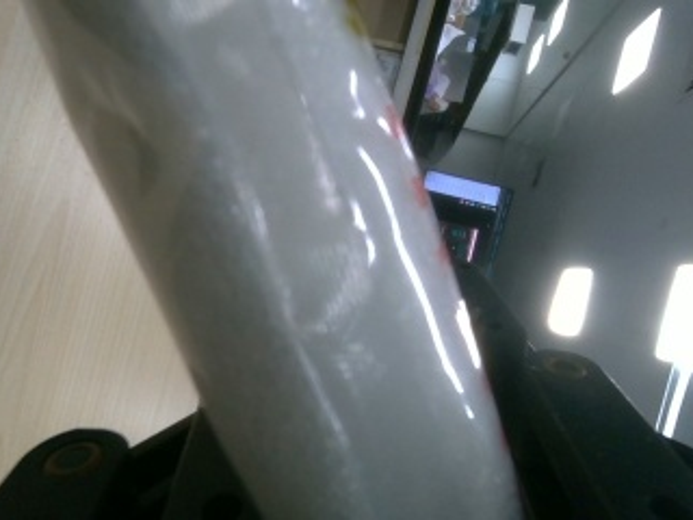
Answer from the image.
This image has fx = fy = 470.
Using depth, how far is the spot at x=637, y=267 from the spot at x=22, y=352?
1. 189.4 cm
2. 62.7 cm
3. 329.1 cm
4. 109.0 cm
3
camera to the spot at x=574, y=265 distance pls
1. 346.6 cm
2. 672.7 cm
1
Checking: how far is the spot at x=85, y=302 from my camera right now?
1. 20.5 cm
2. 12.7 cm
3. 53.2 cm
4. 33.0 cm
4
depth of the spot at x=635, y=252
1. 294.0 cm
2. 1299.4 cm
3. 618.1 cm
1
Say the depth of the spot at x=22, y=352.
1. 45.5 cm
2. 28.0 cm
2
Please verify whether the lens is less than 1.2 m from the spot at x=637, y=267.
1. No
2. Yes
1
